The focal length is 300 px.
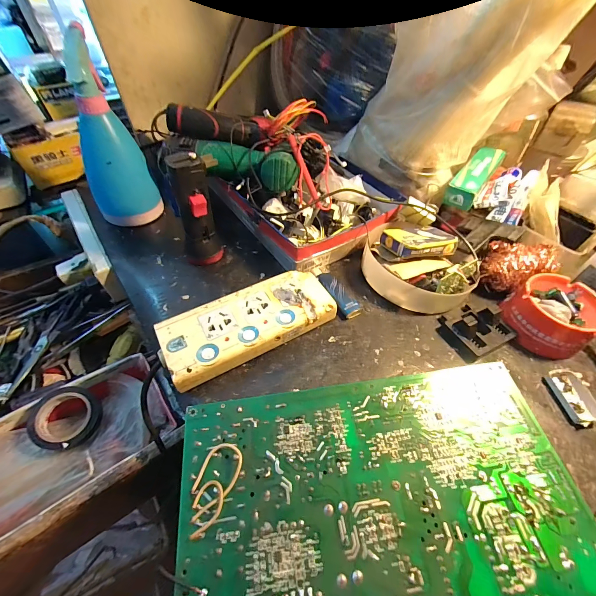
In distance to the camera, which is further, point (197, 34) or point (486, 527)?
point (197, 34)

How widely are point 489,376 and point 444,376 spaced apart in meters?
0.040

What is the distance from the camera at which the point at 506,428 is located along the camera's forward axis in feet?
0.770

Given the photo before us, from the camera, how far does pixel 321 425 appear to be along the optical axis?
23.2 centimetres

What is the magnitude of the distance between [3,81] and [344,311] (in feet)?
1.771

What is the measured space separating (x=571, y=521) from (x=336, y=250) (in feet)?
1.012

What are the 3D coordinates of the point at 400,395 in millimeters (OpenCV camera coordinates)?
(86, 81, 248)

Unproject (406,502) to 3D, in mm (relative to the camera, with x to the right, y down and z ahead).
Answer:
(75, 141, 205)

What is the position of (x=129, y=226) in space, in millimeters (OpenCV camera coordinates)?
(-235, -100, 414)

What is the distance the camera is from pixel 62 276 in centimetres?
39.9

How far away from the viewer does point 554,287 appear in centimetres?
33.5

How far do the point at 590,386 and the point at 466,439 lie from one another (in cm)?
18.2

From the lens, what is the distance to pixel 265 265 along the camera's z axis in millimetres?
387

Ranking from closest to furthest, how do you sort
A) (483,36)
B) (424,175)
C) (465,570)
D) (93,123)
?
(465,570) < (483,36) < (93,123) < (424,175)

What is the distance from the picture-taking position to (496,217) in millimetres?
385

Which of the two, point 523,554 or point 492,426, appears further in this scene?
point 492,426

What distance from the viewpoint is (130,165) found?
1.253 feet

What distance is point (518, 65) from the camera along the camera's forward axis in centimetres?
29.7

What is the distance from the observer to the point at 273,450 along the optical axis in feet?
0.720

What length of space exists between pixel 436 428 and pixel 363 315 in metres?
0.139

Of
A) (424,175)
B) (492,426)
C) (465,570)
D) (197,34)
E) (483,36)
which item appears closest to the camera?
(465,570)

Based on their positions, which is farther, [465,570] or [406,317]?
[406,317]

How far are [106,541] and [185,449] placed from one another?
74.5 cm
